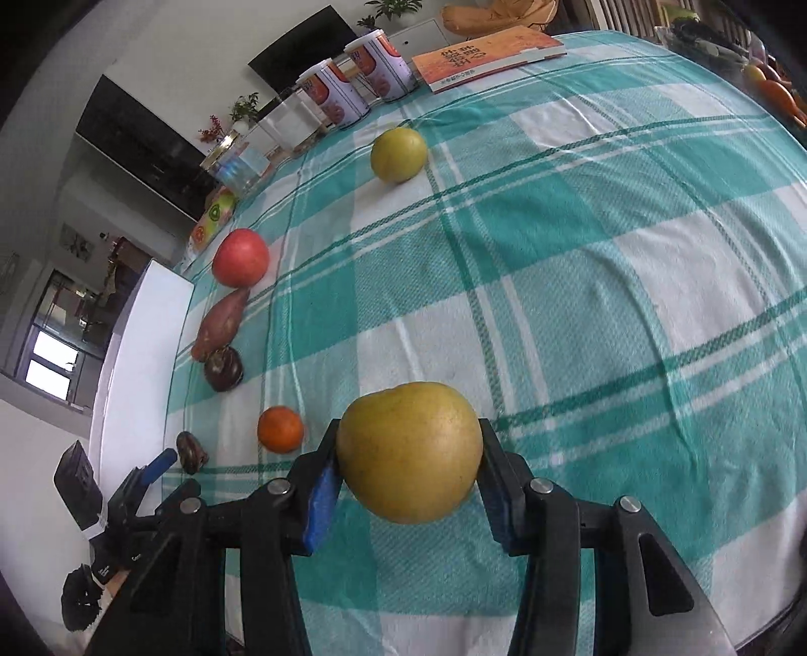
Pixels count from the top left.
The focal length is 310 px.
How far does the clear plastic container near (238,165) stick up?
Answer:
11.5cm
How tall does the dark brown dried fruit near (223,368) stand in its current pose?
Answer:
2.5cm
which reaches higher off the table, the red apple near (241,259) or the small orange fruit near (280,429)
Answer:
the red apple
